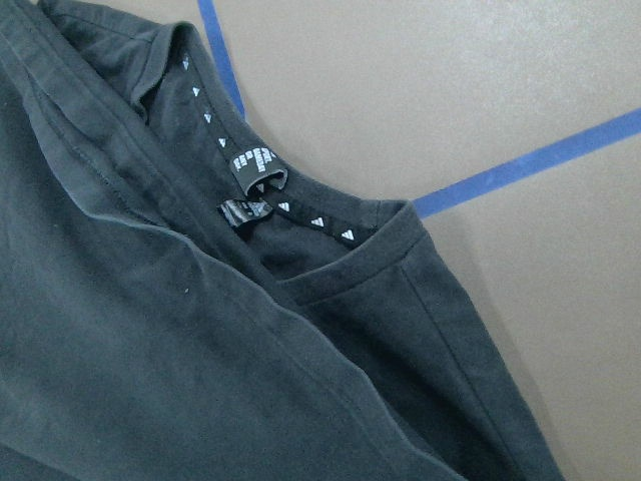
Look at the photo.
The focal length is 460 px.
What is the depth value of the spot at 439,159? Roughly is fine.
0.22 m
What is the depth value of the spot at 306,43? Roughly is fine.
0.26 m
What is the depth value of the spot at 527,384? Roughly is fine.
0.19 m
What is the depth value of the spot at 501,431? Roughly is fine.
0.18 m
